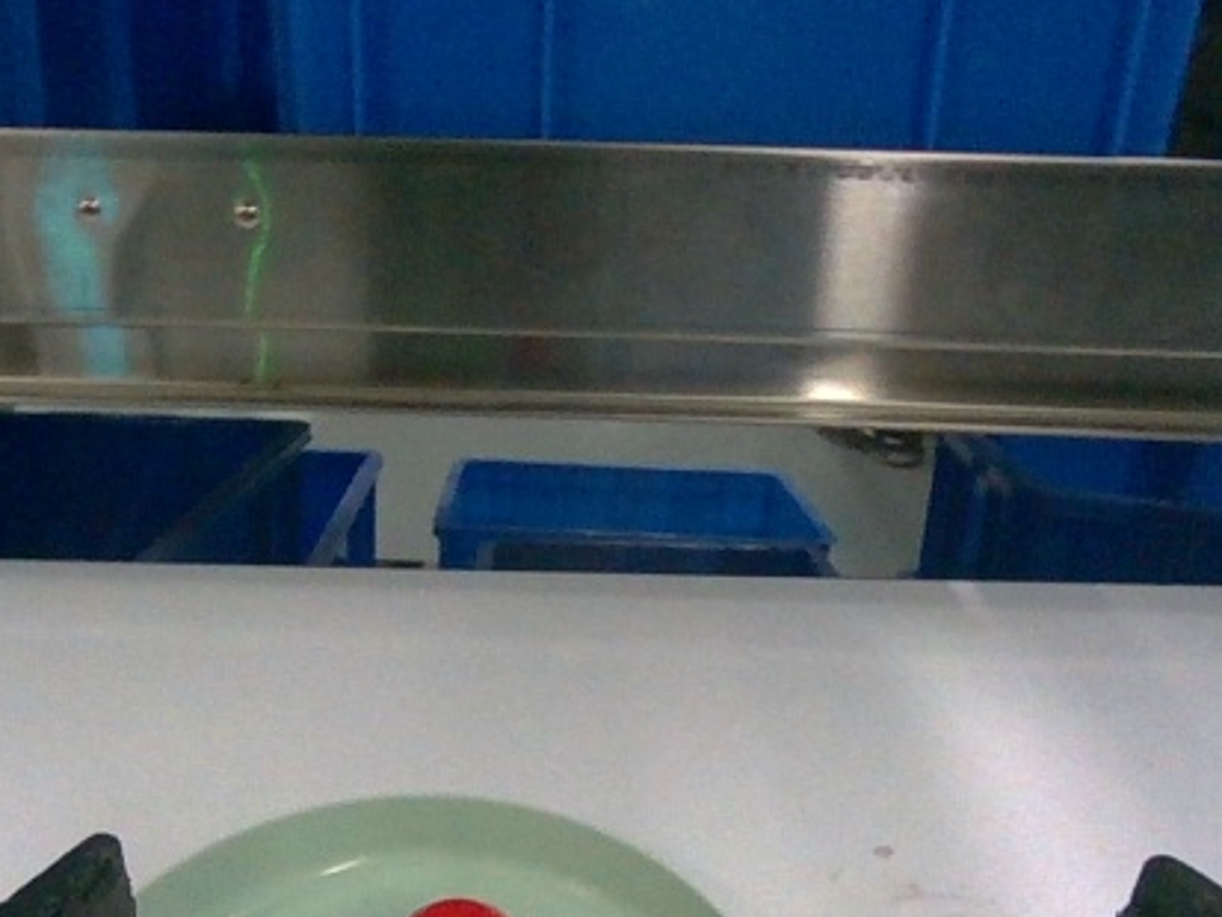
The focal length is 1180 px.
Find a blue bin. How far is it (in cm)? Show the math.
Pixel: (927, 13)
Edges: (276, 16), (1196, 16)
Apparent size = 1196 − 276 = 920 px
True size ≈ 31.7 cm
Distance = focal length × true size ÷ apparent size = 1180 × 31.7 ÷ 920 = 40.7 cm
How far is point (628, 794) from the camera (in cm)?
38.6
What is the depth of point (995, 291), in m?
0.428
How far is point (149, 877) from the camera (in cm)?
34.6
